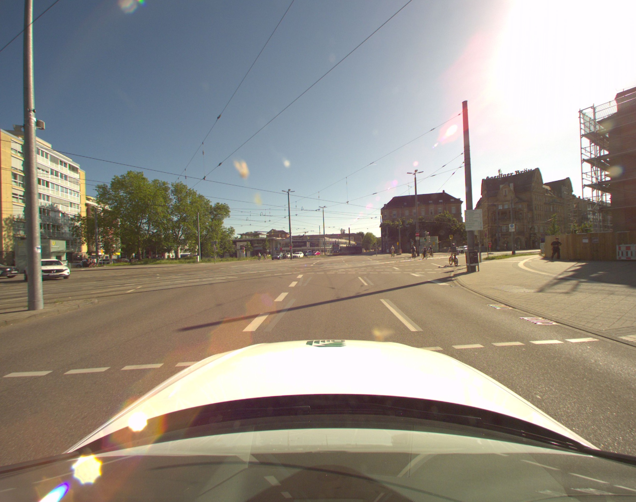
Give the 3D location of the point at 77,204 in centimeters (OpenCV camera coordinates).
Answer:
(-5462, -992, 5301)

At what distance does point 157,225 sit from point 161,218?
1795 millimetres

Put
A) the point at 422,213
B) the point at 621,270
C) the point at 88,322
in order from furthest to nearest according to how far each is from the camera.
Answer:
the point at 422,213 > the point at 621,270 > the point at 88,322

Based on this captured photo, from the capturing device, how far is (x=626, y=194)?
1828 cm

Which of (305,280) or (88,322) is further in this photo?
(305,280)

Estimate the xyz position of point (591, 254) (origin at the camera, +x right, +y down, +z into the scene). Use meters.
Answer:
(19.62, 0.33, 17.38)

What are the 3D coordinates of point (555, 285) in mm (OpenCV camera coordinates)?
(8475, 1275, 8651)

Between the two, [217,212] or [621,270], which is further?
[217,212]

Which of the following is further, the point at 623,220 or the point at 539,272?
the point at 623,220

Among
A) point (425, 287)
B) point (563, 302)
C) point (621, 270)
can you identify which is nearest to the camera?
point (563, 302)

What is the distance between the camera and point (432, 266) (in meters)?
19.3

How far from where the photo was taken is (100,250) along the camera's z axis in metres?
41.0

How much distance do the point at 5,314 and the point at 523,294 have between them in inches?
573

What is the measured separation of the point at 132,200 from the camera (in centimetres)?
4755

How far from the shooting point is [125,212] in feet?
173

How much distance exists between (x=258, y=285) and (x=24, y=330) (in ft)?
22.5

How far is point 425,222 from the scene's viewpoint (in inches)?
2823

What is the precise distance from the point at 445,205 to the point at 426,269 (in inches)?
2767

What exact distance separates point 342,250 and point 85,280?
61.0 m

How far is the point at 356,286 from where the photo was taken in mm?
10354

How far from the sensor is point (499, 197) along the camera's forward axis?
7724 cm

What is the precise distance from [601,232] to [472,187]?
11.1 metres

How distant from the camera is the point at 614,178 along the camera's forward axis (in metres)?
18.7
